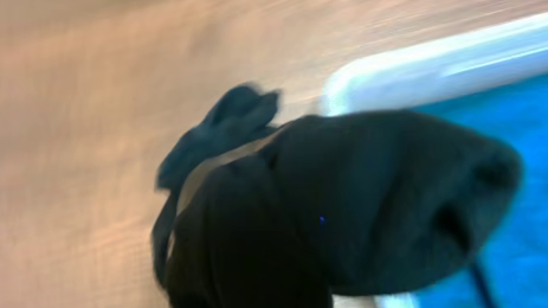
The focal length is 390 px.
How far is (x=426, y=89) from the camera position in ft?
1.074

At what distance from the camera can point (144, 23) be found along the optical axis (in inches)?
17.41

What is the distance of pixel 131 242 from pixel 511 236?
34.8 cm

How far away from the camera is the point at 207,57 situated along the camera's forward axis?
1.404 ft

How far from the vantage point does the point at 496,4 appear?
41.4cm

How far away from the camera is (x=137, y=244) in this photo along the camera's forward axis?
0.396 metres

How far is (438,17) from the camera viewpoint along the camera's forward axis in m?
0.416

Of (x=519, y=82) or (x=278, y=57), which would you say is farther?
(x=278, y=57)

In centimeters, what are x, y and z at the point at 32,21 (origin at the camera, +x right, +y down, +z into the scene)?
(-29.2, -16.0, 44.4)

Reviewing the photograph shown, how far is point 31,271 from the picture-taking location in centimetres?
39.9

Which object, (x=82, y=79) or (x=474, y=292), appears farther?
(x=82, y=79)

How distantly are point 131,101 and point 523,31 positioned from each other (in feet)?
1.194

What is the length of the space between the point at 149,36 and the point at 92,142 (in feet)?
0.456

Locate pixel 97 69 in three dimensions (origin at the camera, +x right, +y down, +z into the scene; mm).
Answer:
(-207, -99, 436)

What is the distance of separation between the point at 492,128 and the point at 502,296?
0.133m

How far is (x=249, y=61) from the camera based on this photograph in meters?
0.424

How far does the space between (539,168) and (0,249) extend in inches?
21.04

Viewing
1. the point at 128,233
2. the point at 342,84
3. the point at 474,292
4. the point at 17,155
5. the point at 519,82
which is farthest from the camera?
the point at 17,155

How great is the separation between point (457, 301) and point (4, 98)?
51.6cm

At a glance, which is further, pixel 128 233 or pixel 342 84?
pixel 128 233

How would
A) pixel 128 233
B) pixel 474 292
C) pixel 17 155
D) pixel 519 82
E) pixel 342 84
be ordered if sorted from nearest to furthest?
1. pixel 342 84
2. pixel 474 292
3. pixel 519 82
4. pixel 128 233
5. pixel 17 155

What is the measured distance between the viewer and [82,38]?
1.461ft

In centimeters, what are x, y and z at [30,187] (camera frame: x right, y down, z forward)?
(-27.7, 3.8, 41.6)
